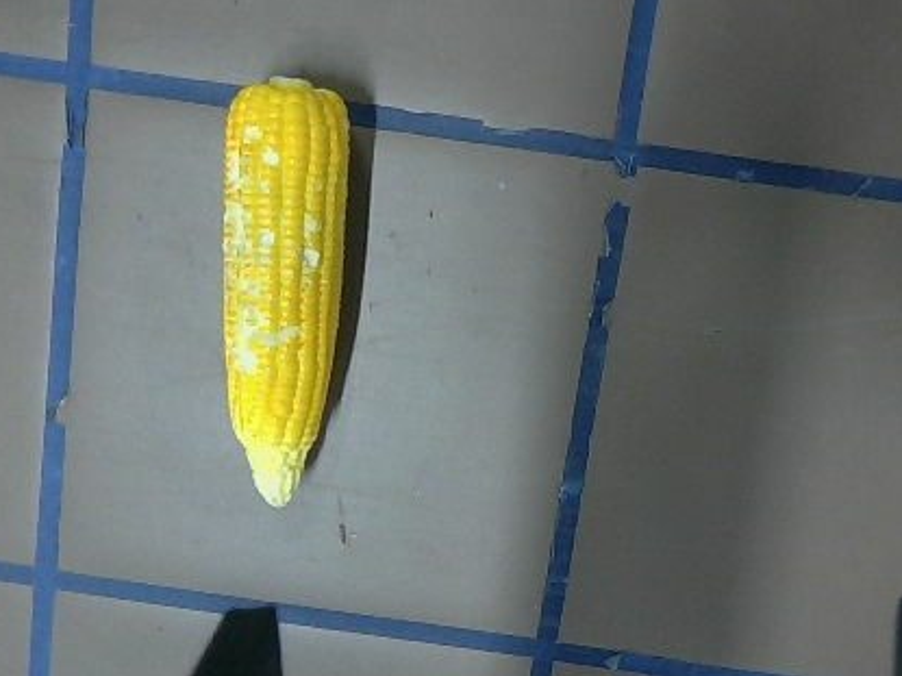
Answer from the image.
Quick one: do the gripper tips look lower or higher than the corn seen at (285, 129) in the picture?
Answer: Lower
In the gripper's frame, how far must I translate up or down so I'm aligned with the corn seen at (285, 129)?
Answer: 8.3 centimetres up
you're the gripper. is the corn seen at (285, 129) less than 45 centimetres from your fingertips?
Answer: Yes
